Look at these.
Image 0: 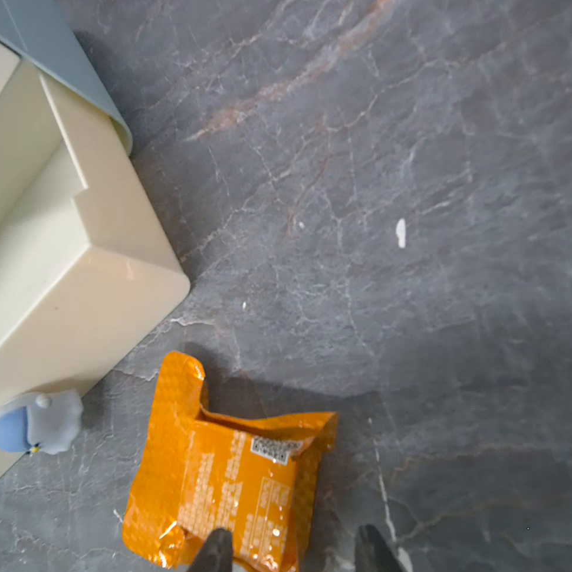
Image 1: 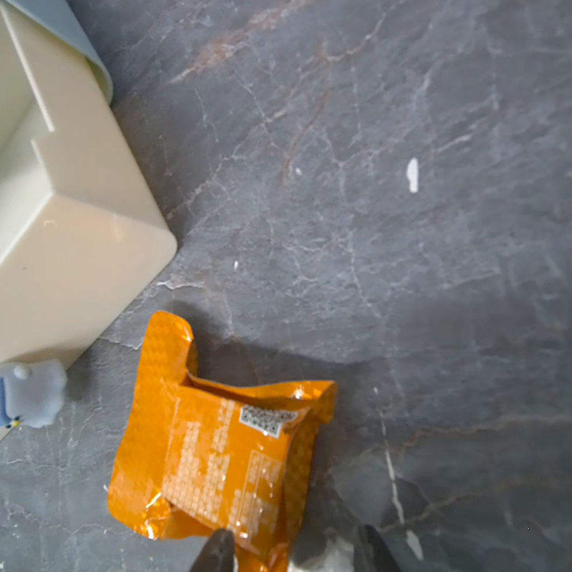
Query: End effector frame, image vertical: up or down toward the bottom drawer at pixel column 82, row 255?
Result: Up
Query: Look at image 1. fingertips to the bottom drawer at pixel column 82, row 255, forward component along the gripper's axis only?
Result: 0.057 m
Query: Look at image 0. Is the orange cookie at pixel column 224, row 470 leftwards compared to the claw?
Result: Yes
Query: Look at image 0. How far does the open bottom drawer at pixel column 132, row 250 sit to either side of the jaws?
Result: Left: 0.057 m
